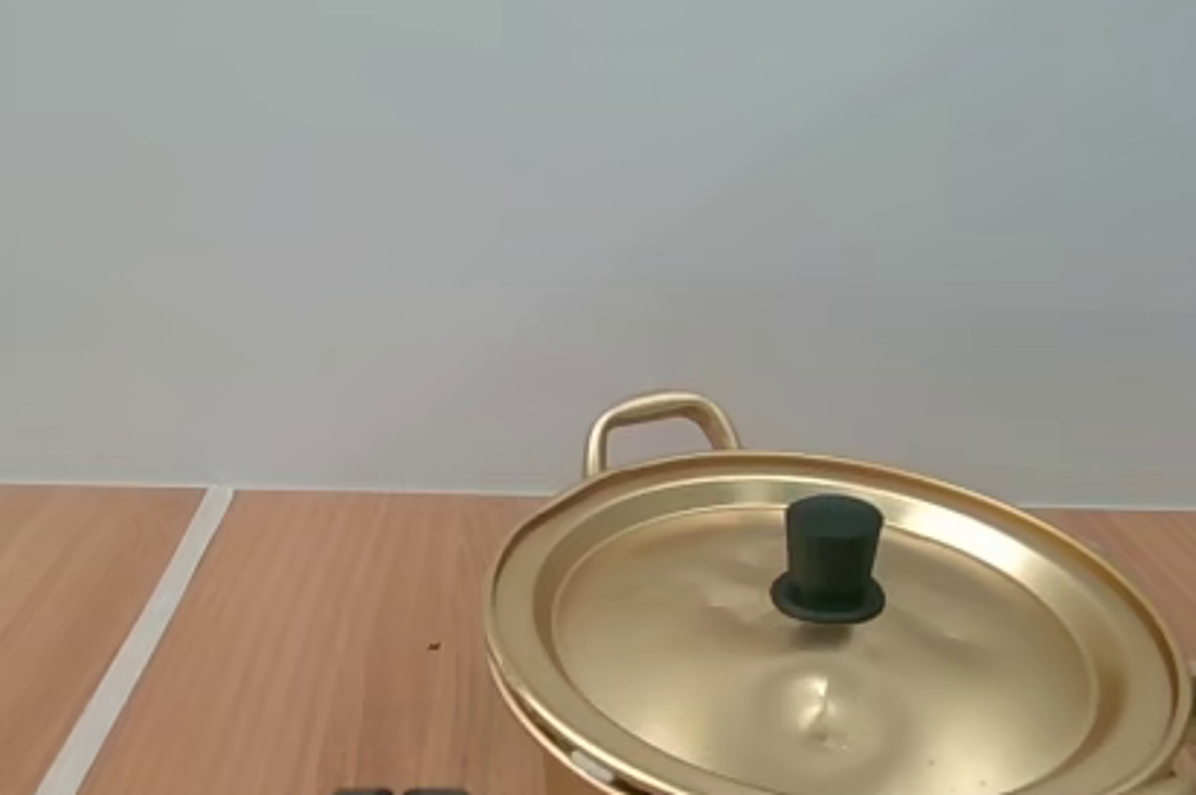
**Question:** Suppose a robot labels objects in order along a horizontal pass, and the gold lid at (1014, 689) gets an earlier label than the black knob at (828, 587). Did it start at the left or right?
A) left B) right
**Answer:** B) right

**Question:** Trimming one side off the image so that the gold lid at (1014, 689) stays in, which side goes, the left or right?
A) left B) right
**Answer:** A) left

**Question:** Which of the black knob at (828, 587) or the pot at (840, 703) would leave more free room in a box after being packed?
A) the black knob B) the pot
**Answer:** A) the black knob

